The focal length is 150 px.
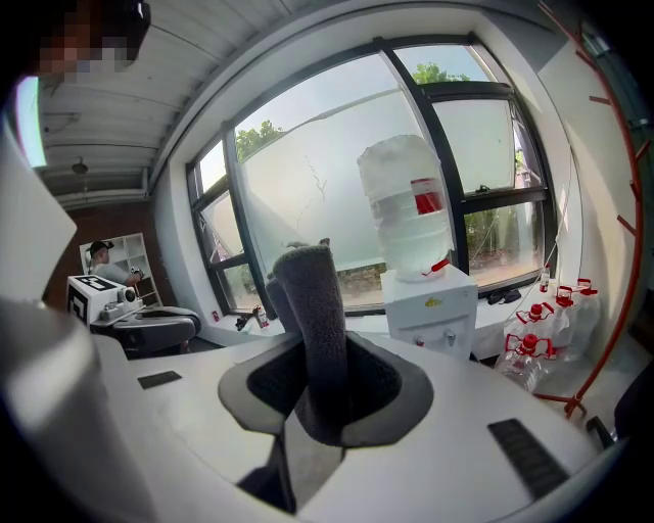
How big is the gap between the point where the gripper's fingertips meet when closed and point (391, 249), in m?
0.446

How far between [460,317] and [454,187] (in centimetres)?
80.7

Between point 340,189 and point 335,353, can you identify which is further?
point 340,189

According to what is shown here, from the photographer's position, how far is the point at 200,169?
156.1 centimetres

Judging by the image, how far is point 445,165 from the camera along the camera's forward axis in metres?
0.736

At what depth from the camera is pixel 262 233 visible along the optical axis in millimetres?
1419

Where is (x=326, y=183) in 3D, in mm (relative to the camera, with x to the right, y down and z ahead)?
(-17, -572, 1102)

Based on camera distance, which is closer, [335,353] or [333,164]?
[335,353]

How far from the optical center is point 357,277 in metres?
1.248

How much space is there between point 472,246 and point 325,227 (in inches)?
44.18

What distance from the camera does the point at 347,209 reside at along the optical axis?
1.102m

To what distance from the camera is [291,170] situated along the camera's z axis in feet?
3.813

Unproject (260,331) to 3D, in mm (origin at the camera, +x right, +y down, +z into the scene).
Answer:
(-653, 694, 1322)

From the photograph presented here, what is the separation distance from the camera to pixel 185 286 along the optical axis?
1612mm

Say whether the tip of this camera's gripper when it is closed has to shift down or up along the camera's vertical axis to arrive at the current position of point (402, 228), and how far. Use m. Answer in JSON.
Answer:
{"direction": "up", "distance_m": 0.145}

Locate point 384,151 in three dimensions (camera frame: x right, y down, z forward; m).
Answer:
(0.171, -0.327, 0.401)

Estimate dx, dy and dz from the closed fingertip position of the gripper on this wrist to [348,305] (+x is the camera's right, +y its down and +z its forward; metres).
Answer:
(0.187, 0.367, 1.225)

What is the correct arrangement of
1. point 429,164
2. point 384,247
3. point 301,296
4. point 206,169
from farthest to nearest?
point 206,169 → point 384,247 → point 429,164 → point 301,296

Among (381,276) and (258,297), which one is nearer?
(381,276)

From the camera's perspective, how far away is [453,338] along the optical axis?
15.74 inches

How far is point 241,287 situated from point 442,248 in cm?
205.0

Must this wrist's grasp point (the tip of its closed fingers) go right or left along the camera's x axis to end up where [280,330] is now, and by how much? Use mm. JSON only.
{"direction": "left", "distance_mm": 426}

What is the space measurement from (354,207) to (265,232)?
86.1cm

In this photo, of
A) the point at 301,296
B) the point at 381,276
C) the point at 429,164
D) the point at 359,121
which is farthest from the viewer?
the point at 359,121

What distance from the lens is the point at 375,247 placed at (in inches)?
43.48

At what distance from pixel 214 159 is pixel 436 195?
2268 millimetres

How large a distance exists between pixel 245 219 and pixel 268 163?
1.864 ft
